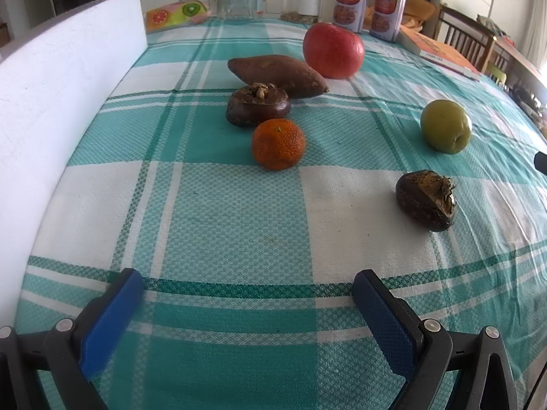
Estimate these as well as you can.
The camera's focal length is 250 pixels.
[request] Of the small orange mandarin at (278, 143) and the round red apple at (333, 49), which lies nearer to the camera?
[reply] the small orange mandarin
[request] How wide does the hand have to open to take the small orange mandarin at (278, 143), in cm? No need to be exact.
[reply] ~3 centimeters
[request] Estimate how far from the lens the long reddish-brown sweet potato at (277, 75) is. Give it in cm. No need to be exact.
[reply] ~18 centimeters
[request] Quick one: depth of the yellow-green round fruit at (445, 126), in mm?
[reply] ~148 millimeters
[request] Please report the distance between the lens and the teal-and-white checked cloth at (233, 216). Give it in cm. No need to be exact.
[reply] ~13 centimeters
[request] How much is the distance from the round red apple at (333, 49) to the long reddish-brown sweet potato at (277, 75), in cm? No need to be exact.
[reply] ~8 centimeters
